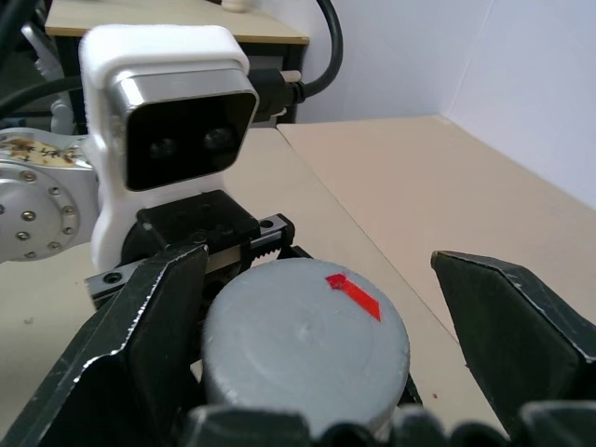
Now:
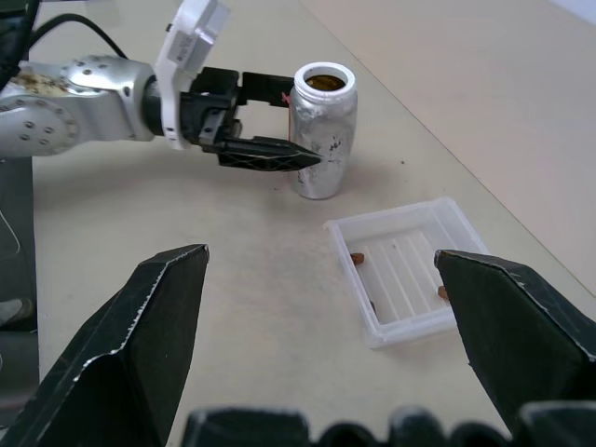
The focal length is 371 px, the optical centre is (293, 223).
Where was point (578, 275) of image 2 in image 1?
out of view
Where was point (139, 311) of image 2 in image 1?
on the gripper
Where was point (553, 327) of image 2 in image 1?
on the gripper
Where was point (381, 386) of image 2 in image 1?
out of view
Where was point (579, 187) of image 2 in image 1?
out of view
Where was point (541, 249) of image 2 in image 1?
out of view
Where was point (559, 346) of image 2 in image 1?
on the gripper
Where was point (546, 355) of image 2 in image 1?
on the gripper
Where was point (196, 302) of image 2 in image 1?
on the gripper
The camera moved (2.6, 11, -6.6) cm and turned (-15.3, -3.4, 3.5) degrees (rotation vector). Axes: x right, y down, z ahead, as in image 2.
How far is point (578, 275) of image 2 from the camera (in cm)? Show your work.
Same point in image 1: out of view, so can't triangulate
Depth ≈ 29.3 cm
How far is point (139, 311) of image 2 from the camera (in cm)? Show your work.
Same point in image 1: it moves with the camera, so can't triangulate
Depth ≈ 6.4 cm
